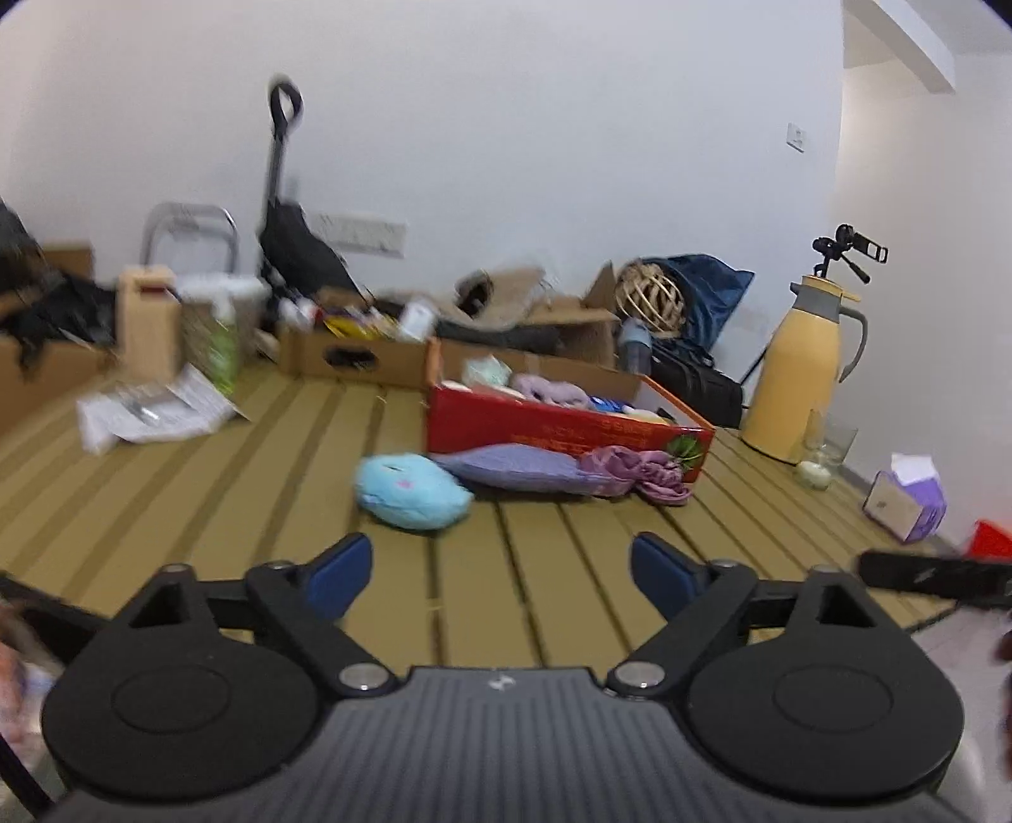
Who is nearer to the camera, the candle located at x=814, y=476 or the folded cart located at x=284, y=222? Should be the candle.
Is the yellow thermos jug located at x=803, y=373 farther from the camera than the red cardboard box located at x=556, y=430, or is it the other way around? The yellow thermos jug lies farther out.
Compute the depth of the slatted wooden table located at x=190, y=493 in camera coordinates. It's 0.321 metres away.
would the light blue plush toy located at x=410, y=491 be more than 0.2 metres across Nope
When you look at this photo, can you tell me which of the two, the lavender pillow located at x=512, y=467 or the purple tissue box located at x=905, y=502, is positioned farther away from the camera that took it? The purple tissue box is further.
